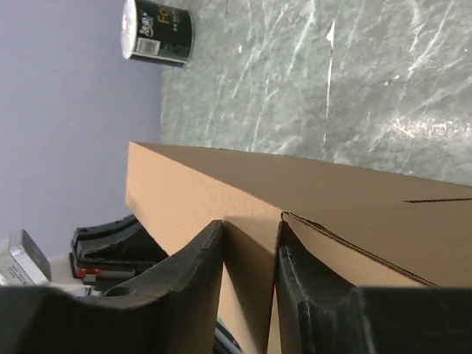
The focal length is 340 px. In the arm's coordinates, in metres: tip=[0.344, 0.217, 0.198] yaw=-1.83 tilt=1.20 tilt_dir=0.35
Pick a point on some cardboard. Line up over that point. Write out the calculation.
Cardboard: at (382, 228)
Where the gripper would land: (460, 211)
Error right in the image ~ 0.056 m (as if seen from straight overhead; perspective puts the point's pixel left of the landing spot)
Error up in the image ~ 0.004 m
Image right, in the arm's axes = (cos(yaw), sin(yaw)) = (cos(-1.83), sin(-1.83)) = (-0.256, -0.967)
Image up, in the arm's axes = (-sin(yaw), cos(yaw)) = (0.967, -0.256)
Move = error right * image right + error up * image up = 0.056 * (-0.256, -0.967) + 0.004 * (0.967, -0.256) = (-0.010, -0.055) m
New position = tip + move = (0.344, 0.217) + (-0.010, -0.055) = (0.334, 0.162) m
Length of the move = sqrt((-0.010)**2 + (-0.055)**2) = 0.056 m
Lined up before the move (within 0.02 m)? 0.056 >= 0.02, so no
